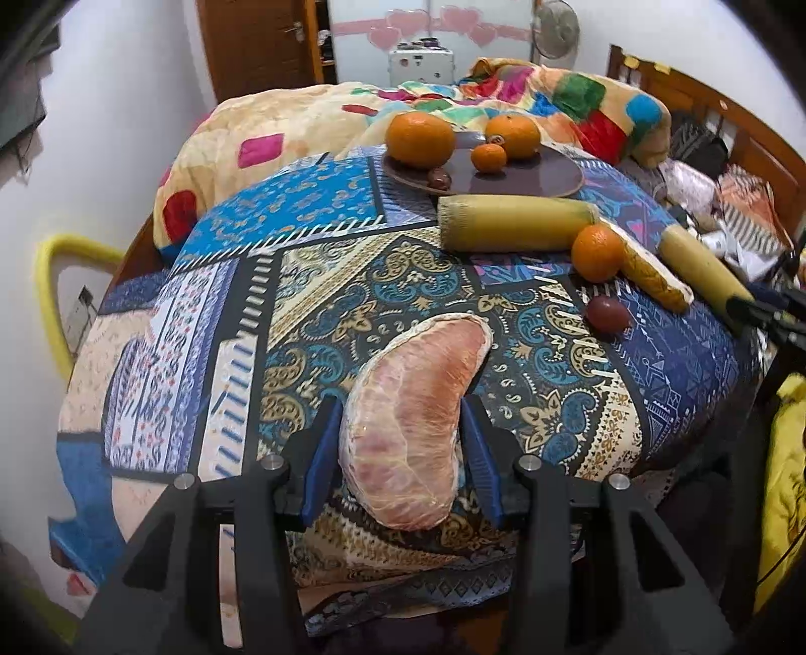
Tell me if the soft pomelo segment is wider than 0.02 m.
Yep
